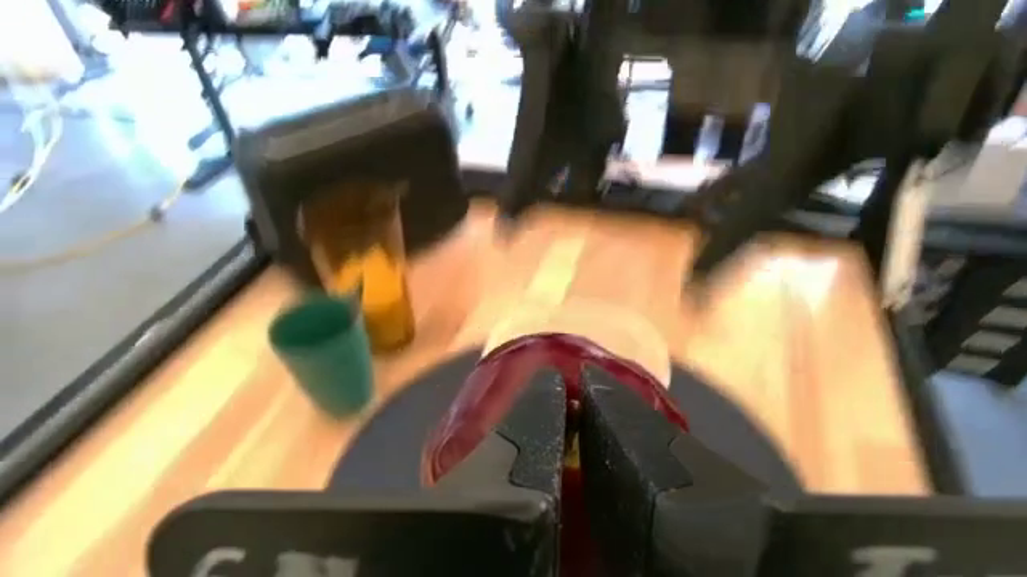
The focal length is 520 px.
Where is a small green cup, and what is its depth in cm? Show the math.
Pixel: (315, 334)
Edges: (309, 296), (336, 415)
Apparent size = sqrt((336 - 309)^2 + (415 - 296)^2) = 122 px
Physical size: about 11.5 cm
Depth = focal length * physical size / apparent size = 520 * 11.5 / 122 = 49.0 cm
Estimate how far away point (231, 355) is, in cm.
55.9
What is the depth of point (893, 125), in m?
0.15
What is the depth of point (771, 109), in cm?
17.1
